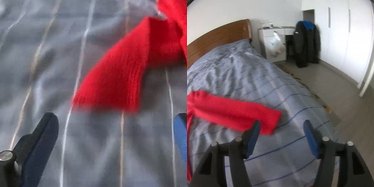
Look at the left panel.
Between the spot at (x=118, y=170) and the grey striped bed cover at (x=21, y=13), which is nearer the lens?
The spot at (x=118, y=170).
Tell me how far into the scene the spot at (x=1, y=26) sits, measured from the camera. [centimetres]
Roughly 23.0 centimetres.
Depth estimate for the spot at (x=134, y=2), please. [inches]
Roughly 10.4 inches.
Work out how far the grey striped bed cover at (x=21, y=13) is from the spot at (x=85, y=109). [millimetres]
Roughly 167 millimetres.
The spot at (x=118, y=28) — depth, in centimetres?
Roughly 23.7 centimetres.
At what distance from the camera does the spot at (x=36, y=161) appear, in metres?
Roughly 0.085 metres.
